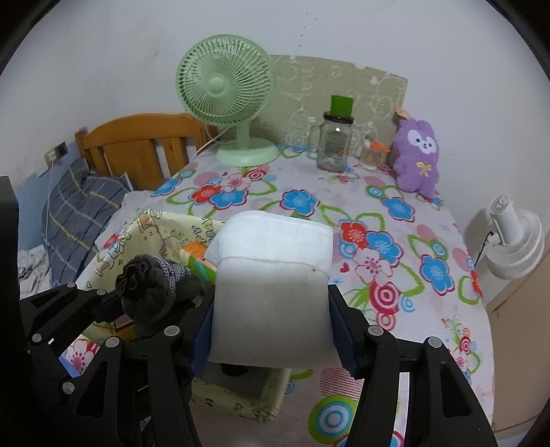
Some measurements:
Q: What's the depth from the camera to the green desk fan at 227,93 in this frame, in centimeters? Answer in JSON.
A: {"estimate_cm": 33.3}
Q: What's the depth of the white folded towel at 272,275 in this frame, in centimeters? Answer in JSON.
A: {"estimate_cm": 10.2}
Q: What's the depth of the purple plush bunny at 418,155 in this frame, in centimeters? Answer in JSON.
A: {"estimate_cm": 39.9}
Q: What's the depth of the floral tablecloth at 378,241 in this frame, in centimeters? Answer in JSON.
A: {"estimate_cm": 32.2}
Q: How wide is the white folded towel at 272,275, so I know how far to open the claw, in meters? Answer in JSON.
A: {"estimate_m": 0.056}
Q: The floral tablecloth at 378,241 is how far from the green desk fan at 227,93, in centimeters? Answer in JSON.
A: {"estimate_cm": 38.6}
